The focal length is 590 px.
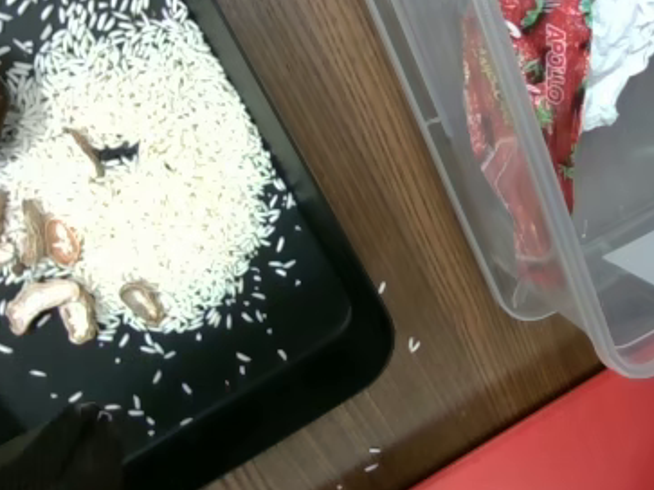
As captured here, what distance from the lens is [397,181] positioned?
10.88 inches

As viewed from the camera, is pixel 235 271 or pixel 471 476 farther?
pixel 471 476

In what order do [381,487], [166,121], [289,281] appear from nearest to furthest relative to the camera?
[166,121]
[289,281]
[381,487]

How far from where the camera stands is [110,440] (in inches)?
3.99

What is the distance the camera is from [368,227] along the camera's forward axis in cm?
27.9

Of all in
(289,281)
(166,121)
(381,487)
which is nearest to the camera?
(166,121)

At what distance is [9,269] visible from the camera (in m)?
0.252

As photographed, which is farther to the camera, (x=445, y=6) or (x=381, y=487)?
(x=381, y=487)

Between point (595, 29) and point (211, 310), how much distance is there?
8.33 inches

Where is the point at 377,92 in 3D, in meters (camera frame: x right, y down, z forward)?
(0.023, -0.070, 0.265)

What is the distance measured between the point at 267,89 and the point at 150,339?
0.398 feet

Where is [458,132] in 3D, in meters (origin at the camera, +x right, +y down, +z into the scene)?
(0.062, -0.053, 0.271)

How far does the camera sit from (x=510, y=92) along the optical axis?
0.571ft

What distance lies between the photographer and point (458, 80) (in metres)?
0.261

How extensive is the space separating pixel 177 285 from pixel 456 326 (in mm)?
138

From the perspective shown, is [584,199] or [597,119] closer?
[597,119]

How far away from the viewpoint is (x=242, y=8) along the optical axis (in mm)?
248

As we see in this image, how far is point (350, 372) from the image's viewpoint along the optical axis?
0.921ft

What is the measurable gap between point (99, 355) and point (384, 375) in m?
0.132

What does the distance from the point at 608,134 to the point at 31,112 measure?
0.263 m

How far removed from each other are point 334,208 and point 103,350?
4.64 inches

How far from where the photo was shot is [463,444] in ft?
1.039

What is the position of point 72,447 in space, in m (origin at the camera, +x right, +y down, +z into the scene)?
(-0.036, 0.029, 0.090)
